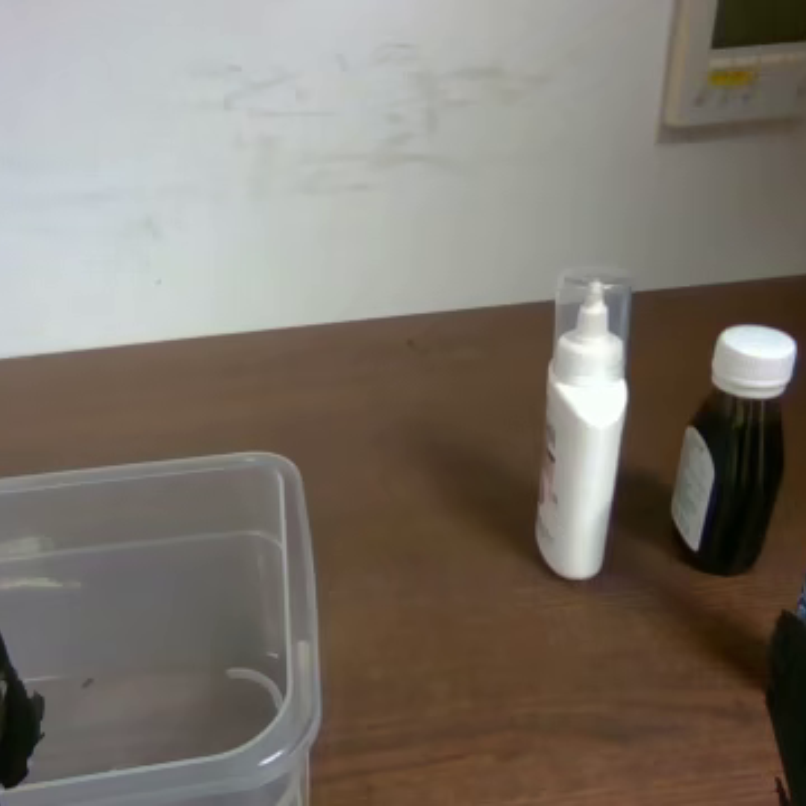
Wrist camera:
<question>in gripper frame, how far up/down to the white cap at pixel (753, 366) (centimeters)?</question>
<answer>3.8 down</answer>
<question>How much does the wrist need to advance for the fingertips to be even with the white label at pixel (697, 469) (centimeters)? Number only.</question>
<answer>21.2</answer>
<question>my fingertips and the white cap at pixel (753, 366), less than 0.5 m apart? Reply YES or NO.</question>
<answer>YES</answer>
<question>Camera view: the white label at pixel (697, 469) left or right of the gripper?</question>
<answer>right</answer>
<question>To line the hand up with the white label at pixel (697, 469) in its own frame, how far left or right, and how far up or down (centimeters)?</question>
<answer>15.0 to the right / 9.2 down</answer>
